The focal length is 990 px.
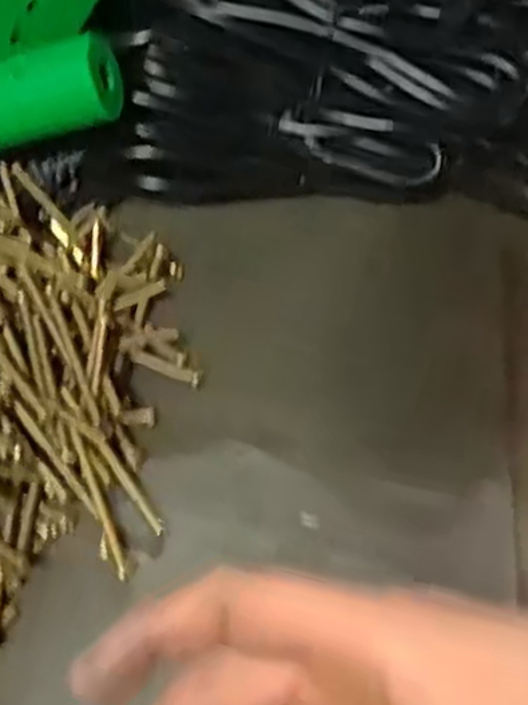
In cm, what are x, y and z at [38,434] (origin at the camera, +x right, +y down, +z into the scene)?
(-7.4, 2.7, 32.3)

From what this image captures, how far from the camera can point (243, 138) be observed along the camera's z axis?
408 millimetres

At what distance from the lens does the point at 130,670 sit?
0.754 feet

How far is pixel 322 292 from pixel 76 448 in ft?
0.508

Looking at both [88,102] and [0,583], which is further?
[88,102]

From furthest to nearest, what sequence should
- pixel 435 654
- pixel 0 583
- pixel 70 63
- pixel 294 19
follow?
1. pixel 294 19
2. pixel 70 63
3. pixel 0 583
4. pixel 435 654

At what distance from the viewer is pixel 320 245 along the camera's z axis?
1.438 ft

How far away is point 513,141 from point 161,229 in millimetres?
160

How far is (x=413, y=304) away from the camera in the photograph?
0.439m

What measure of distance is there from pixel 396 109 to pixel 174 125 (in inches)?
3.55

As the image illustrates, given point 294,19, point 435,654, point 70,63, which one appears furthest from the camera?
point 294,19

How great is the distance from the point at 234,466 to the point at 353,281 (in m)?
0.129

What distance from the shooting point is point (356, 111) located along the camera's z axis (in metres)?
0.406

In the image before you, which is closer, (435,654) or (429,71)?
(435,654)

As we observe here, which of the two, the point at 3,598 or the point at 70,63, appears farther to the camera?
the point at 70,63

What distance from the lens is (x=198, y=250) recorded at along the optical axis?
0.426m

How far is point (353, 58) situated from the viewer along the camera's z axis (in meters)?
0.397

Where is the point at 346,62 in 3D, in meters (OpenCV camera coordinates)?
(0.033, -0.117, 0.398)

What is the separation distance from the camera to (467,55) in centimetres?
40.2

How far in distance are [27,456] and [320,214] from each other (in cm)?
18.2

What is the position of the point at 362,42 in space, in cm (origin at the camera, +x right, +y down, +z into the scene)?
(3.9, -12.5, 39.6)

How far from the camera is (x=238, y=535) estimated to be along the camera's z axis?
0.332 meters
